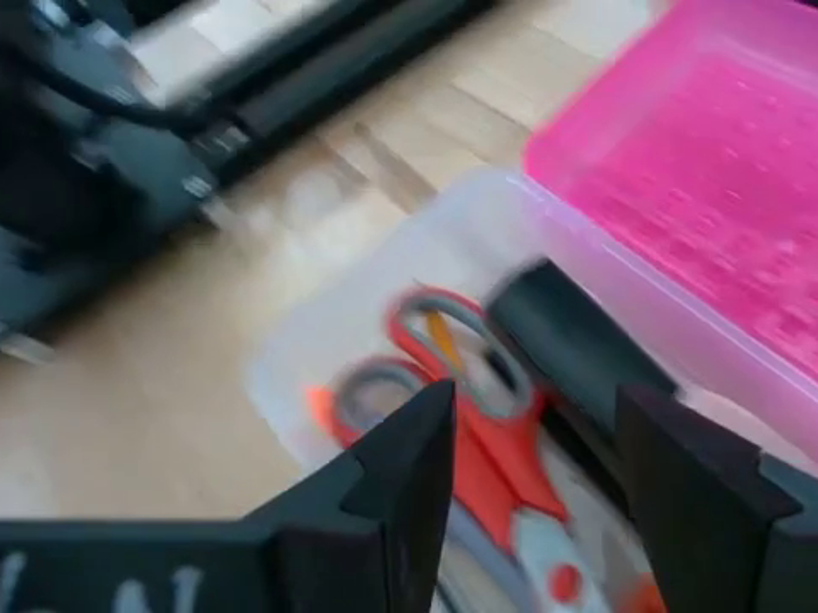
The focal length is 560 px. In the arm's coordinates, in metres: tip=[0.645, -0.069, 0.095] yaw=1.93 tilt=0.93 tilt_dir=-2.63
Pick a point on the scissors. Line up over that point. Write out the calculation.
Scissors: at (491, 446)
Going straight down, the gripper lands at: (577, 499)
Offset right in the image ≈ -0.024 m
Offset up in the image ≈ 0.013 m
Image right, in the arm's axes = (cos(yaw), sin(yaw)) = (cos(1.93), sin(1.93)) = (-0.352, 0.936)
Image up, in the arm's axes = (-sin(yaw), cos(yaw)) = (-0.936, -0.352)
Move = offset right · image right + offset up · image up = -0.024 · (-0.352, 0.936) + 0.013 · (-0.936, -0.352) = (-0.004, -0.027) m
New position = tip + move = (0.645, -0.069) + (-0.004, -0.027) = (0.641, -0.096) m
Distance to move = √((-0.004)² + (-0.027)²) = 0.027 m
Already lined up (within 0.02 m)? 0.027 ≥ 0.02, so no
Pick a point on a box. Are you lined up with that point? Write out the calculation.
Box: at (316, 368)
Going straight down, the gripper lands at: (577, 499)
Offset right in the image ≈ -0.094 m
Offset up in the image ≈ 0.050 m
Image right, in the arm's axes = (cos(yaw), sin(yaw)) = (cos(1.93), sin(1.93)) = (-0.352, 0.936)
Image up, in the arm's axes = (-sin(yaw), cos(yaw)) = (-0.936, -0.352)
Move = offset right · image right + offset up · image up = -0.094 · (-0.352, 0.936) + 0.050 · (-0.936, -0.352) = (-0.014, -0.106) m
New position = tip + move = (0.645, -0.069) + (-0.014, -0.106) = (0.631, -0.175) m
Distance to move = √((-0.014)² + (-0.106)²) = 0.107 m
Lined up (within 0.02 m)? 0.107 ≥ 0.02, so no
